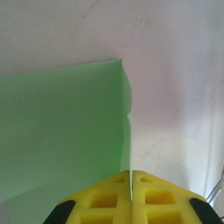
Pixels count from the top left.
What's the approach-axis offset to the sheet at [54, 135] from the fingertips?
2.6 centimetres

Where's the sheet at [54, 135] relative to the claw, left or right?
left

